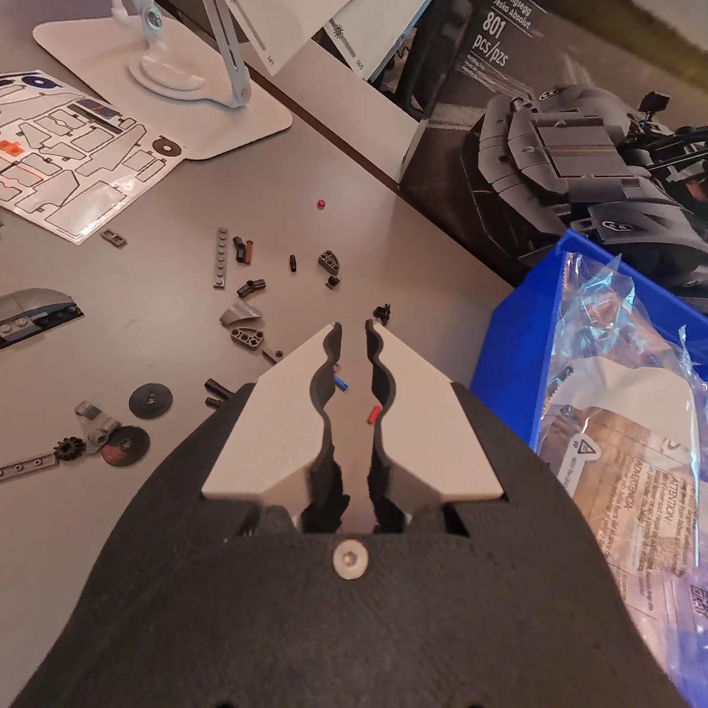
From the look of it, the plastic bag seen at (628,402) is 0.16 meters from the camera.
The Euclidean distance from the blue bin seen at (509,356) to the plastic bag seen at (628,402) measures 0.08 meters.
From where the picture was taken, the blue bin seen at (509,356) is about 0.23 meters away.
Between the spot at pixel (599,396) and the spot at pixel (100,378), the one that comes first in depth is the spot at pixel (599,396).
Looking through the camera, the spot at pixel (672,573) is about 0.14 meters away.
Measured from the camera, the spot at pixel (278,190) is 0.31 meters away.
